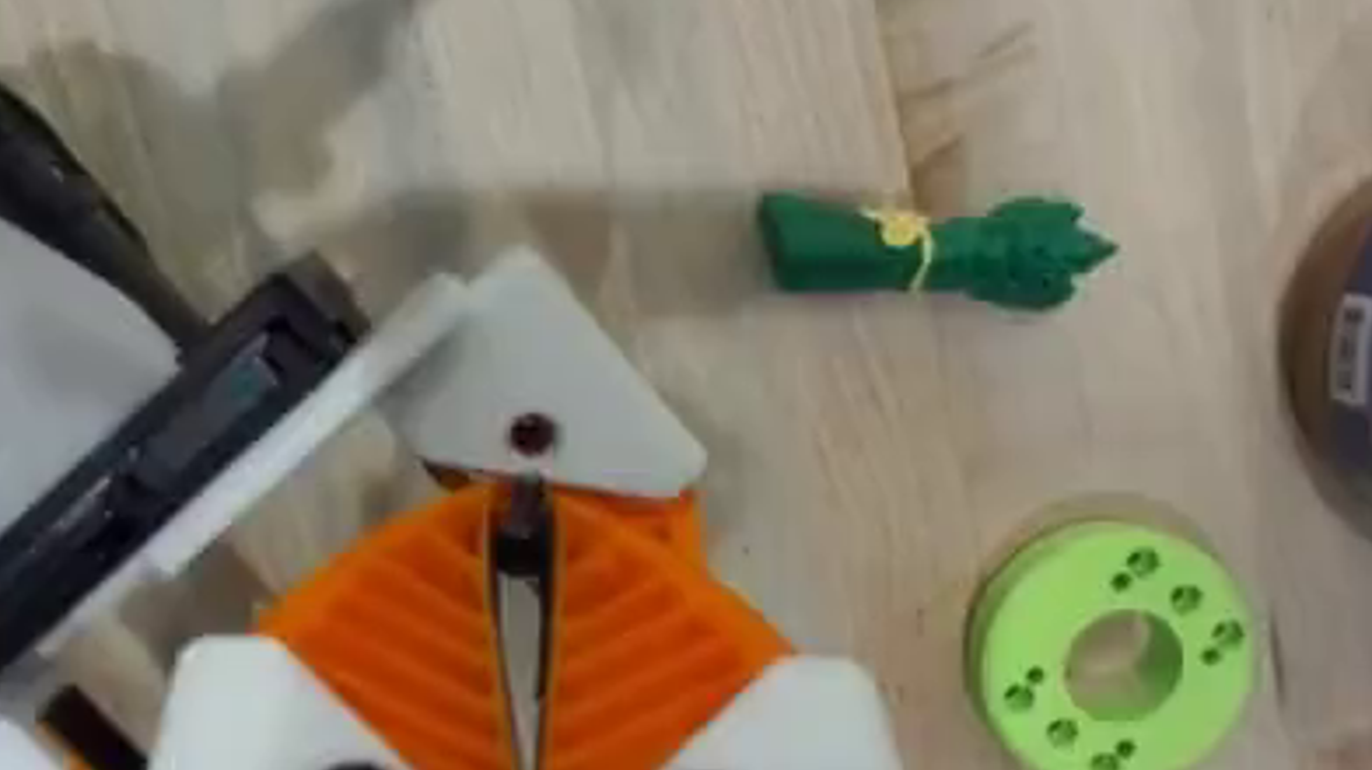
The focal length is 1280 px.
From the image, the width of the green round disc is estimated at 8.7 centimeters.
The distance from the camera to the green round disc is 42.6 centimeters.
